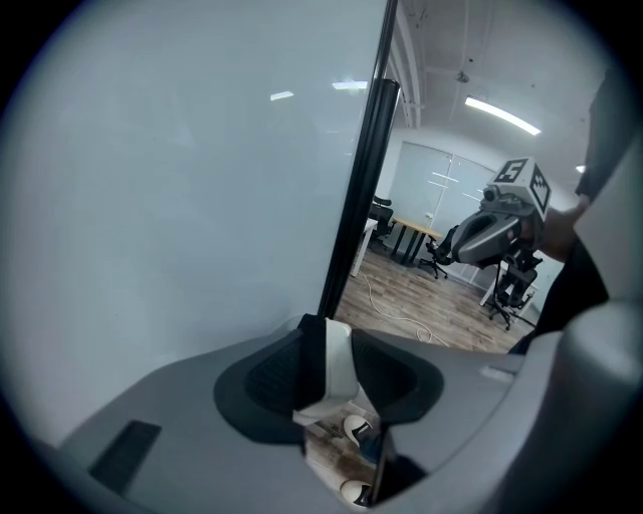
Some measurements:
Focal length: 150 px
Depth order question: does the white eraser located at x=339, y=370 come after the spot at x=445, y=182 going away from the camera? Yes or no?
No.
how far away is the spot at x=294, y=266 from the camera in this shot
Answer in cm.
9.9 cm.
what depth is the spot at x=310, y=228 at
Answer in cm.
9.7 cm.
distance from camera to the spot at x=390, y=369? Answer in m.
0.063 m.
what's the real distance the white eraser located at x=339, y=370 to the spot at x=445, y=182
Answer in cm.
349.1 cm.
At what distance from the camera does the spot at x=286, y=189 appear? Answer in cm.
6.5 cm.
